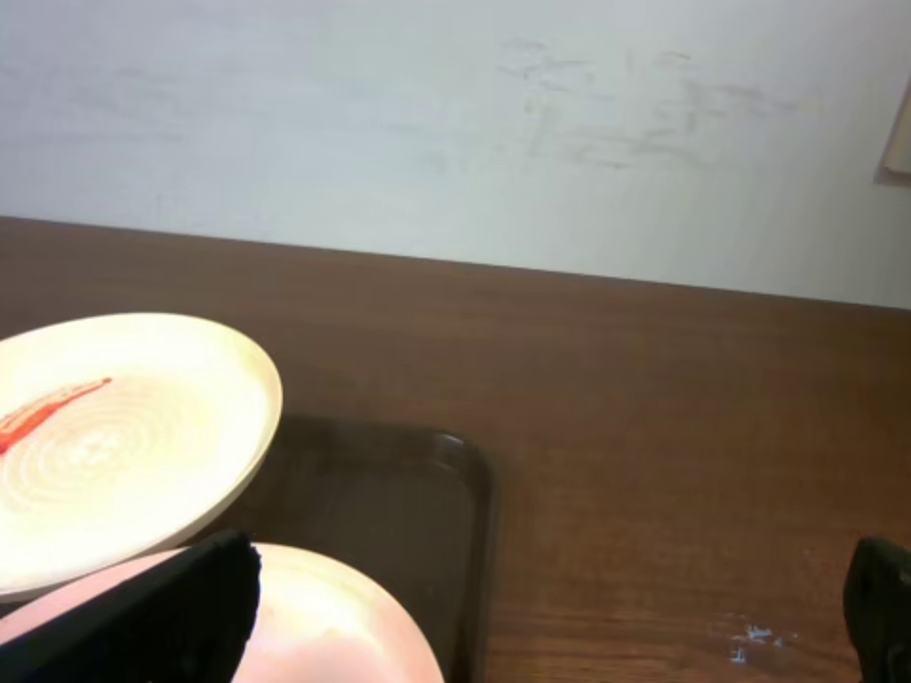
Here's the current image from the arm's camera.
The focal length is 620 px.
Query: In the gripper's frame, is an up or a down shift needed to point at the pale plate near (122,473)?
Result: Down.
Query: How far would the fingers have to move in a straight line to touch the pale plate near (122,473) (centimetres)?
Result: 30.5 centimetres.
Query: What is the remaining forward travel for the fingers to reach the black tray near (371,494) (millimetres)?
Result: 196 millimetres.
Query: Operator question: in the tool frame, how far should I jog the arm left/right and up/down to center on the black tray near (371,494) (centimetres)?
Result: Left: 9.8 centimetres, down: 14.4 centimetres.
